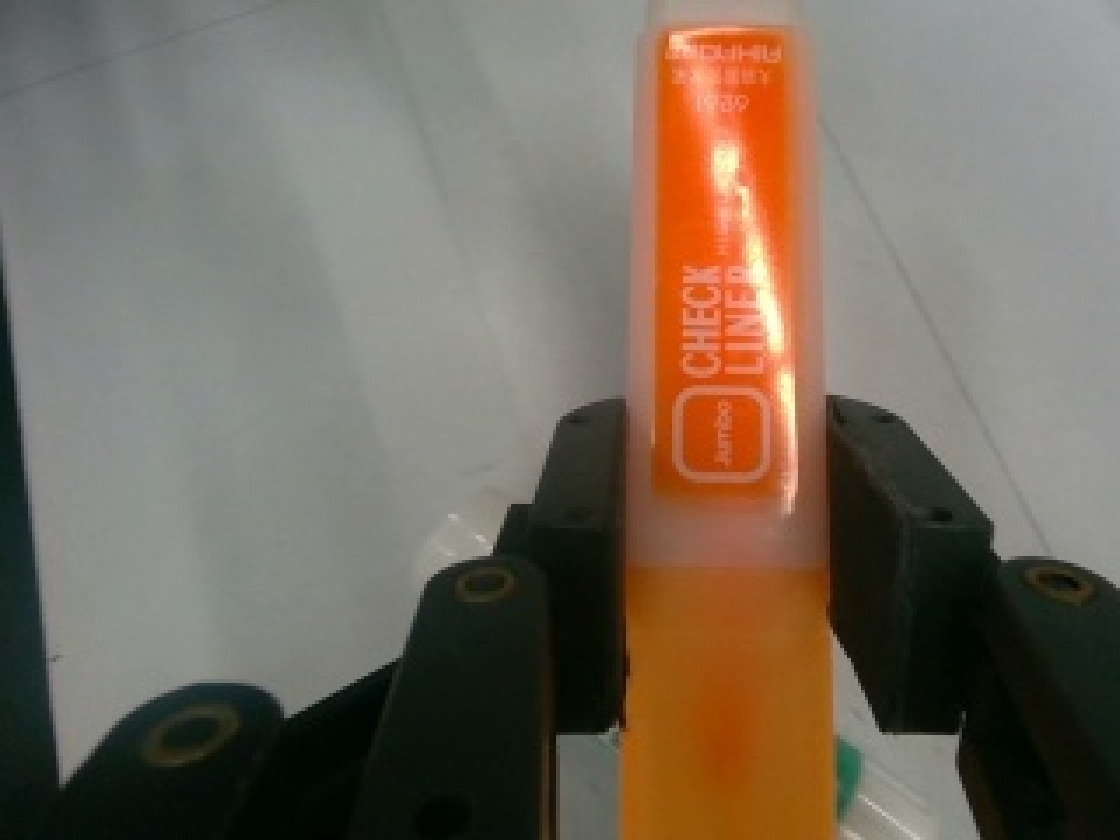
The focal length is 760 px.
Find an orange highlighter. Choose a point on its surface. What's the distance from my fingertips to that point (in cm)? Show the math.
Where the fingertips would meet: at (716, 463), depth ≈ 11.2 cm
Orange highlighter: at (726, 740), depth ≈ 7.6 cm
Forward = object depth − fingertip depth = 7.6 − 11.2 = -3.6 cm
Right of the fingertips ≈ -0.2 cm
Down from the fingertips ≈ 2.6 cm
Distance = √(forward² + right² + down²) = √((-3.6)² + (-0.2)² + 2.6²) = 4.4 cm
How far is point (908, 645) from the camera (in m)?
0.069
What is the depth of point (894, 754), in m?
0.141
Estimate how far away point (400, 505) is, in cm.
16.1
